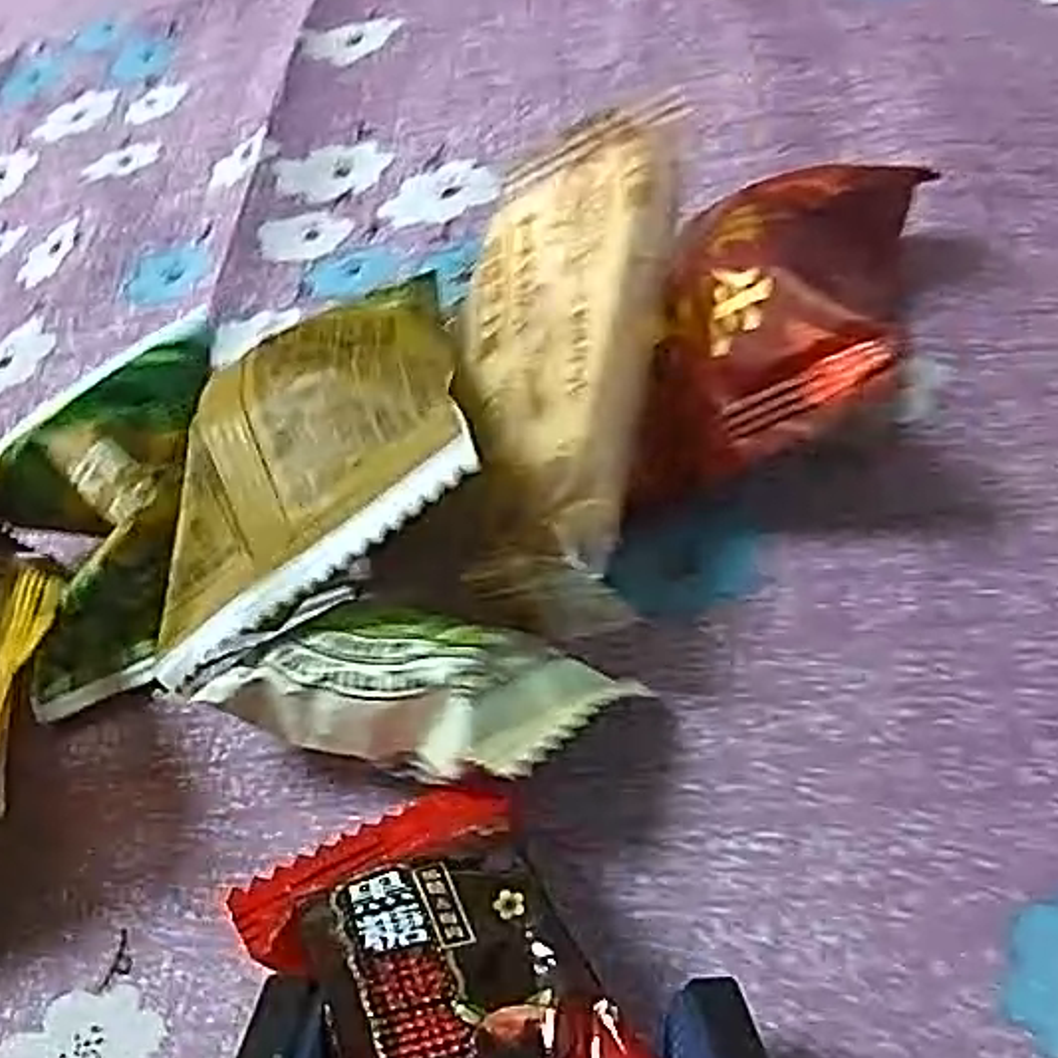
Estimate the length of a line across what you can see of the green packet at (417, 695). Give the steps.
Physical span ≈ 1.9 cm
Endpoints: (402, 768), (435, 617)
Span in the image = √((435 − 402)² + (768 − 617)²) = 155 px
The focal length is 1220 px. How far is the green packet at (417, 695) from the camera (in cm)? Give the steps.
Distance = focal length × physical span ÷ span in the image = 1220 × 1.9 ÷ 155 = 15.0 cm
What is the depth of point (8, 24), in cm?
41.2
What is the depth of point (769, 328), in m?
0.154
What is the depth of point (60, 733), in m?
0.186
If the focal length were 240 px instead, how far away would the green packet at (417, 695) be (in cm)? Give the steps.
Distance = focal length × physical span ÷ span in the image = 240 × 1.9 ÷ 155 = 2.9 cm
